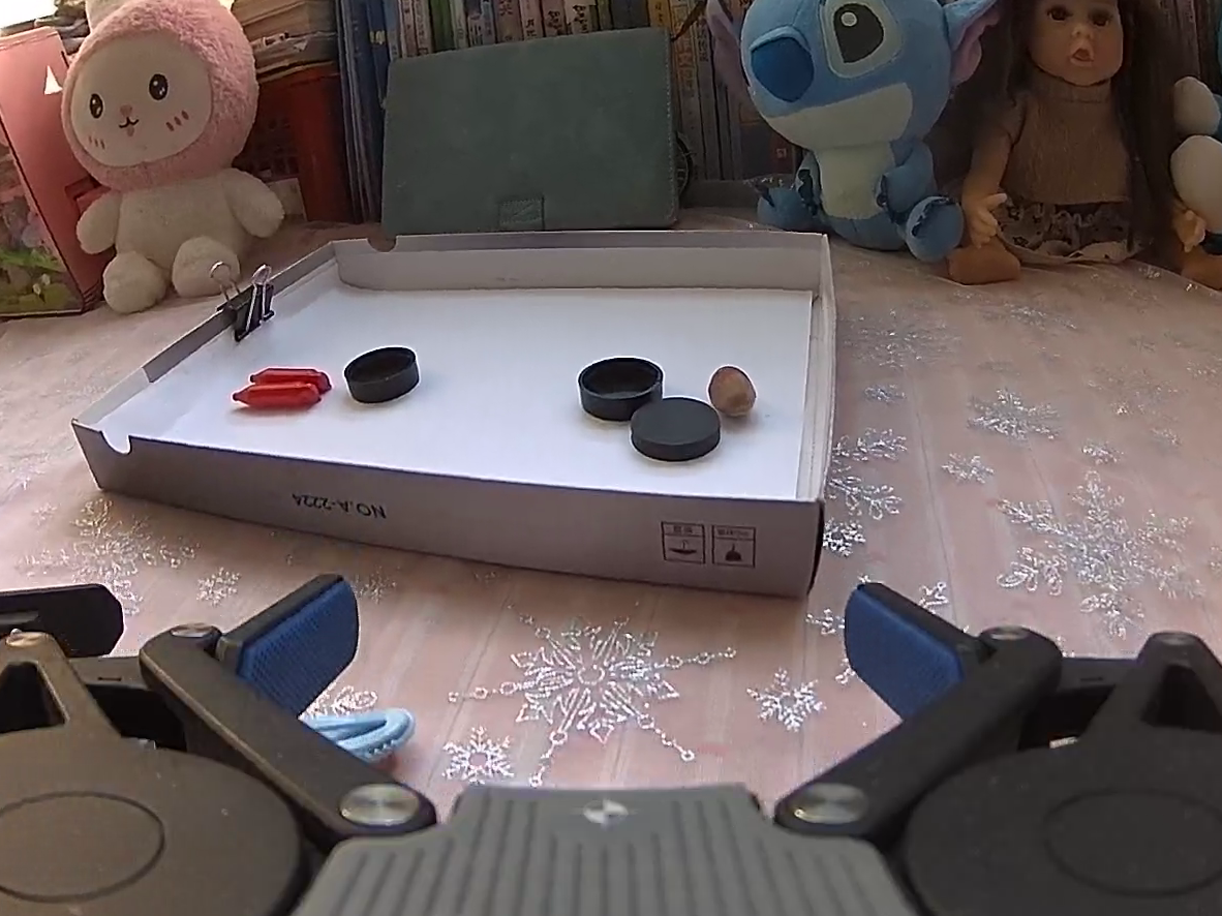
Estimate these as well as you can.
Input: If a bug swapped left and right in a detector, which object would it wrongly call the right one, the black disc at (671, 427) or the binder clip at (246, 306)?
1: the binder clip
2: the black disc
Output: 1
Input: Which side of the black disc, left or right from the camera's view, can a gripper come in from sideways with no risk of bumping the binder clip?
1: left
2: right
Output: 2
